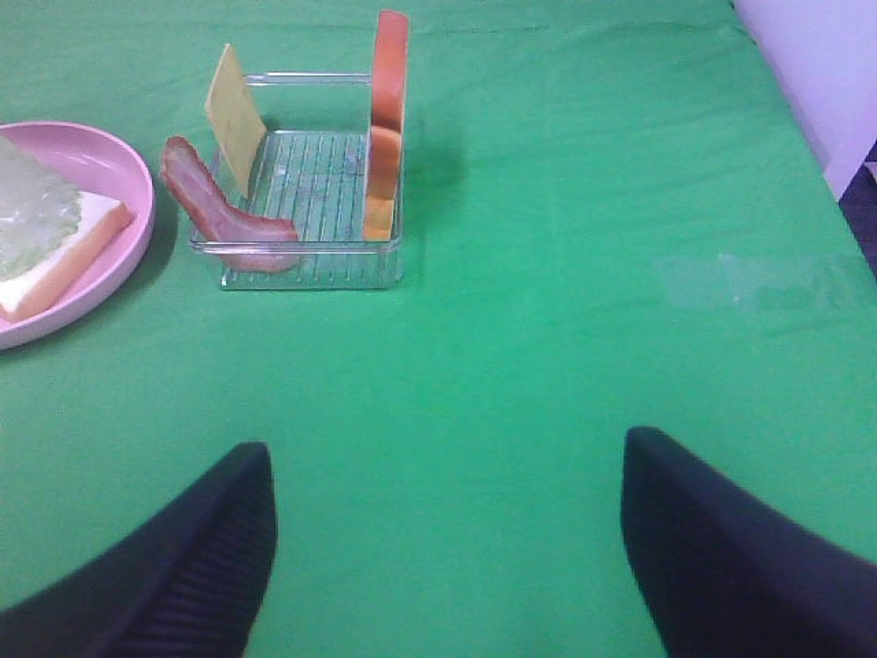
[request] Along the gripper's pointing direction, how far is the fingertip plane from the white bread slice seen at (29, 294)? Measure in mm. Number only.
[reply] 312
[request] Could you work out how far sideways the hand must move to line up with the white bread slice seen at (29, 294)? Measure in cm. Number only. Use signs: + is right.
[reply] -25.0
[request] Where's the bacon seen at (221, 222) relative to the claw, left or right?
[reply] left
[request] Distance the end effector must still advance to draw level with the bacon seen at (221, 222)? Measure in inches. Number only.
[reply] 13.3
